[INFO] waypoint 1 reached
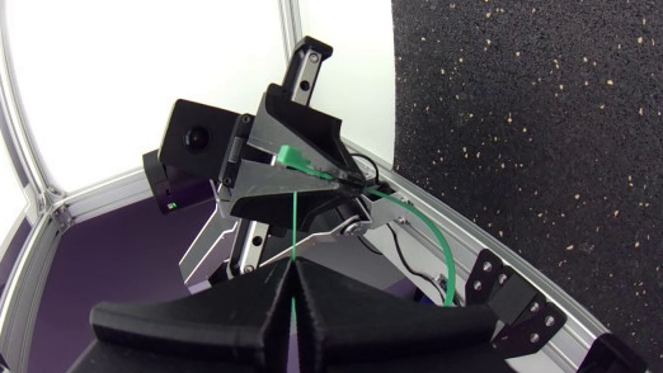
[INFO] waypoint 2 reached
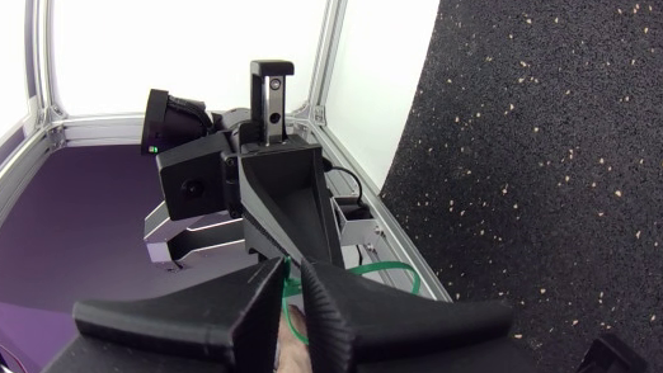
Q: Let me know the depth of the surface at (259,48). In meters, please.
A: approx. 0.649 m
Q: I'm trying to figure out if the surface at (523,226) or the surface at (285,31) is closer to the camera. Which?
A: the surface at (523,226)
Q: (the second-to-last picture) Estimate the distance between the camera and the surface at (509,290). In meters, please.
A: approx. 0.284 m
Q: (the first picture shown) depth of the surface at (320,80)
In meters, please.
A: approx. 0.663 m
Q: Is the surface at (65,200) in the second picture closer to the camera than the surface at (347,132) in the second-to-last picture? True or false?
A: false
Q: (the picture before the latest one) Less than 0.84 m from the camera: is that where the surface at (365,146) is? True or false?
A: true
